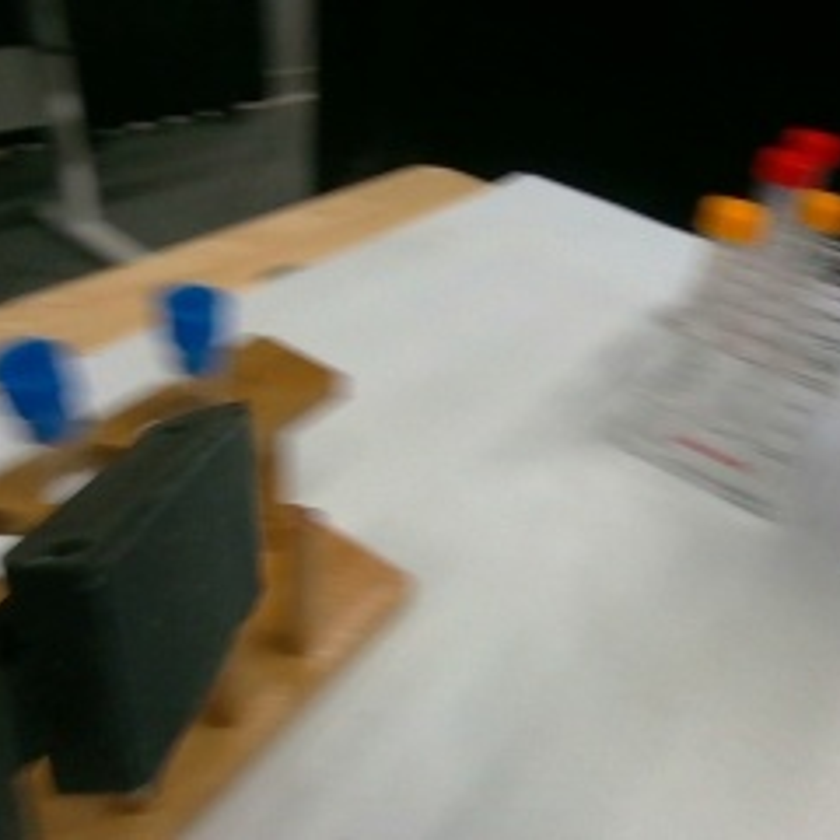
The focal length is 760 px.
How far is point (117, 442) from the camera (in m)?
0.193
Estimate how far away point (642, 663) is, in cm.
26.8
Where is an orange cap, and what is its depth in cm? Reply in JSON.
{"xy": [729, 218], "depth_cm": 29.4}
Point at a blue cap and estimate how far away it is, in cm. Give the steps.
Location: (26, 369)
Edges: (26, 340), (33, 435)
Size in the image = √((33 - 26)² + (435 - 340)²) = 95 px
True size ≈ 2.0 cm
Distance from the camera = focal length × true size / size in the image = 760 × 2.0 / 95 = 16.0 cm
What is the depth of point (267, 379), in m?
0.225
